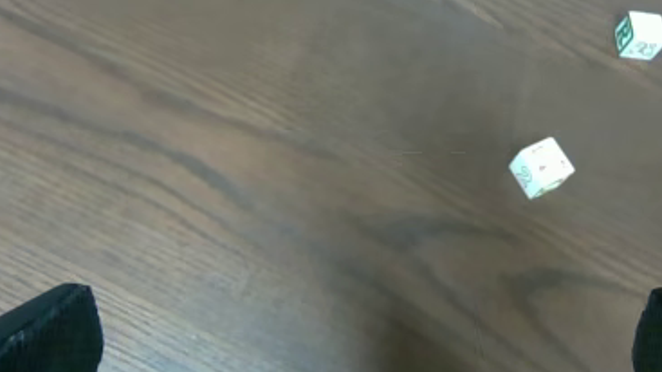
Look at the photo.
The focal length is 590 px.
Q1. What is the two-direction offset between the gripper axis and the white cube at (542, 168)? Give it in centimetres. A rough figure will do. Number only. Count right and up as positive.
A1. 13, -15

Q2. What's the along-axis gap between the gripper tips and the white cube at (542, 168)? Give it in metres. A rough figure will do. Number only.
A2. 0.29

